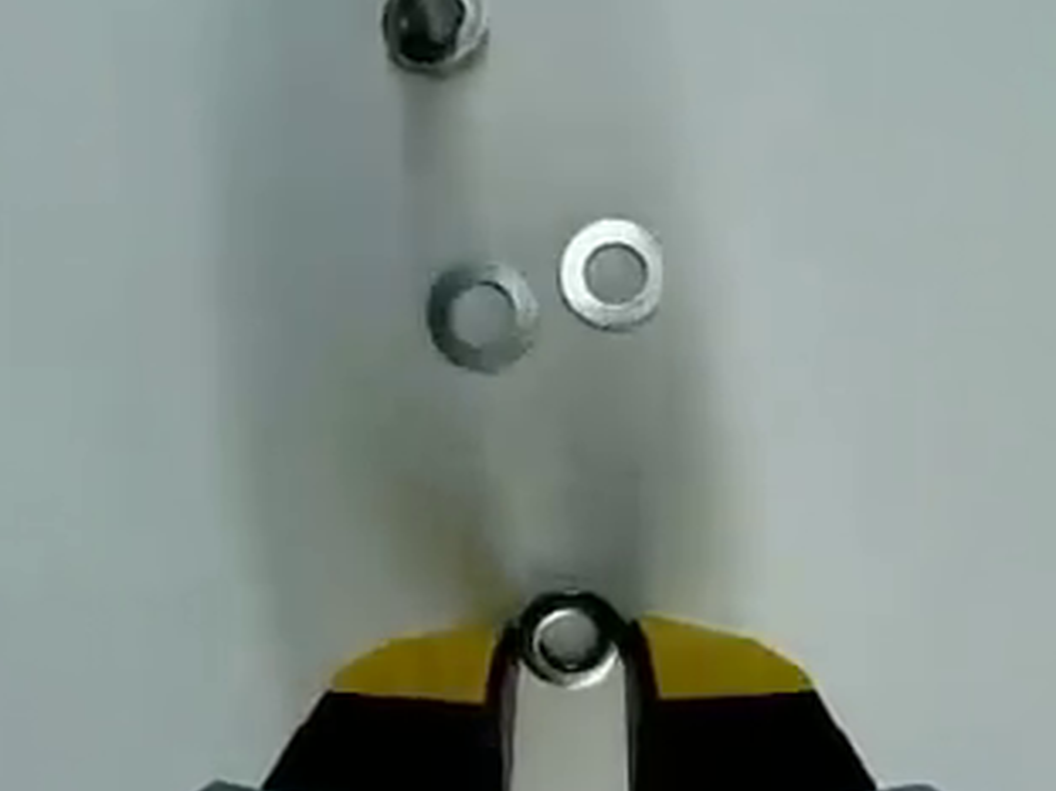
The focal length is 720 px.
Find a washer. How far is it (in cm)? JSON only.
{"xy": [609, 235], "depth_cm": 12.7}
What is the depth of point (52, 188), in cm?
13.0
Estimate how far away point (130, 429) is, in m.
0.126
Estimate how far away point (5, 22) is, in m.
0.133
